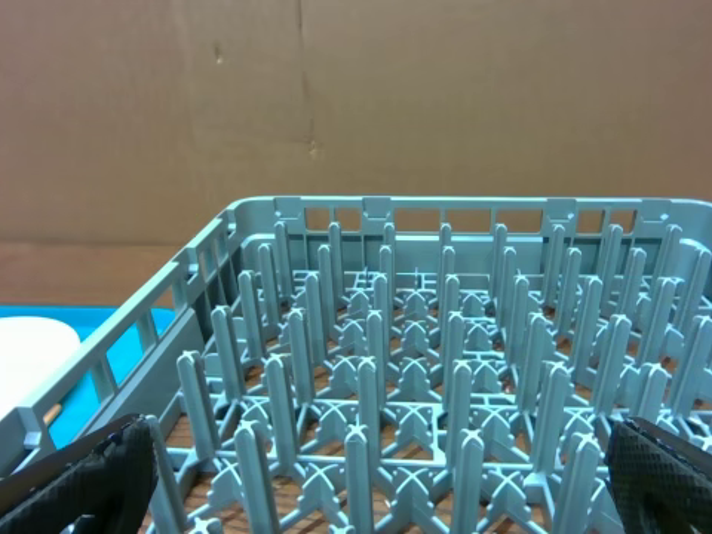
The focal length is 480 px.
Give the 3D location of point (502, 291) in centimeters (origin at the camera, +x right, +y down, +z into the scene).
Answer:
(13.8, 2.3, 44.7)

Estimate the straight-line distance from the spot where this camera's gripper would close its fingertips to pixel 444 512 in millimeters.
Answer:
218

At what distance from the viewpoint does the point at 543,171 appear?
1.843 ft

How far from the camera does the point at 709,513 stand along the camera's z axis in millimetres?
65

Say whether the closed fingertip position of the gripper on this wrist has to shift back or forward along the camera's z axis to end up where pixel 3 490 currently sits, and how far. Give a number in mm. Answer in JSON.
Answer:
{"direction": "back", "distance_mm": 29}

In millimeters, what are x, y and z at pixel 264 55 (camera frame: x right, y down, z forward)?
(-103, -241, 553)

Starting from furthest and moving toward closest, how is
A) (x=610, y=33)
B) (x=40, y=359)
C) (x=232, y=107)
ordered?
(x=232, y=107)
(x=610, y=33)
(x=40, y=359)

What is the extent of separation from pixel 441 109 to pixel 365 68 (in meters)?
0.097

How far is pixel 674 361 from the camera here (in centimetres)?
39.3

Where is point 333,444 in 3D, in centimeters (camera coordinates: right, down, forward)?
(-1.5, 11.8, 32.1)

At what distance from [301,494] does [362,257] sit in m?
0.283

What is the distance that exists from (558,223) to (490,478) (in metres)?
0.290

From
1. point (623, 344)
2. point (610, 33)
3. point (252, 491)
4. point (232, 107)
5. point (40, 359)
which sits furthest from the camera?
point (232, 107)

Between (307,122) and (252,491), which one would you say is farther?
(307,122)

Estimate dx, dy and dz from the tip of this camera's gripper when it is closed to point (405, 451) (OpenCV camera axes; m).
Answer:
(0.028, 0.086, 0.218)

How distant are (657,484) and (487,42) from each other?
20.73 inches

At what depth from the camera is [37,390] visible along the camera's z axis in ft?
0.812

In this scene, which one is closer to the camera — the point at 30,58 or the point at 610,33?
the point at 610,33

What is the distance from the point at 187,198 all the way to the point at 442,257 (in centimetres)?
36.5

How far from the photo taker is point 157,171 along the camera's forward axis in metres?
0.636

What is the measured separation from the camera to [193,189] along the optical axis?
638 mm

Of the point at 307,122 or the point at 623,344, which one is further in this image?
the point at 307,122

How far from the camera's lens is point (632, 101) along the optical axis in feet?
1.689

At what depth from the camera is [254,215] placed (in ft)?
1.685

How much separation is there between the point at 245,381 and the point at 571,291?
29.7 cm

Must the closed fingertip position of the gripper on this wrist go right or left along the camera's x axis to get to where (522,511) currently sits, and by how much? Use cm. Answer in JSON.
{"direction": "right", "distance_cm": 8.7}

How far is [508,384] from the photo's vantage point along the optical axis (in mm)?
382
